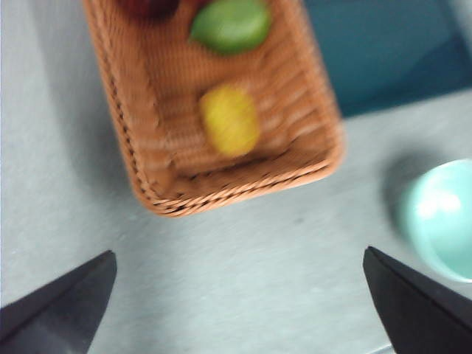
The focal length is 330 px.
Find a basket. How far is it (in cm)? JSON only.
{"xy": [175, 118], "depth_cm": 34.7}
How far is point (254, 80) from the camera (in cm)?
36.9
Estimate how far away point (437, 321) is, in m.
0.08
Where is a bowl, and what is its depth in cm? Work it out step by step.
Position in the image: (442, 220)
Opposite edges: (434, 168), (434, 269)
Size in the image = 269 - 168 = 101 px
Physical size ~ 10.8 cm
Depth = focal length * physical size / size in the image = 330 * 10.8 / 101 = 35.3 cm
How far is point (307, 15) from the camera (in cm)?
40.3
